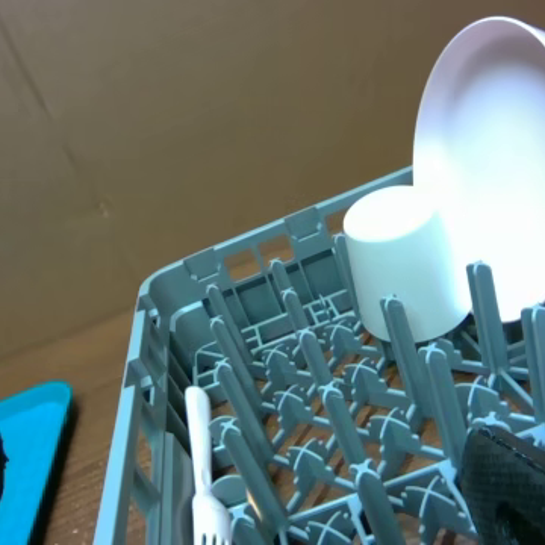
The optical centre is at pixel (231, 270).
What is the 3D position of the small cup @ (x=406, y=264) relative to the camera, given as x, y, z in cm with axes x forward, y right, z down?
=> 29.5, 10.4, -0.3
